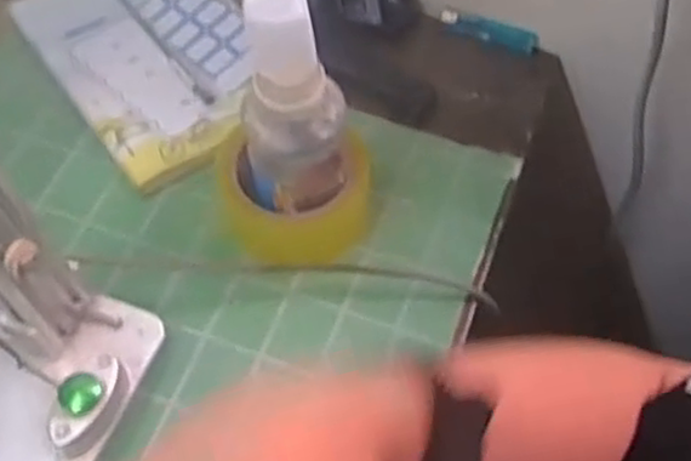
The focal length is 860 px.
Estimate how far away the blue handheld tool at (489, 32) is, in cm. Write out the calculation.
Opposite edges: (441, 16), (539, 46)
Actual size across the line of sight ≈ 8.2 cm
Size in the image = sqrt((539 - 441)^2 + (46 - 16)^2) = 102 px
Depth = focal length * actual size / size in the image = 860 * 8.2 / 102 = 69.1 cm
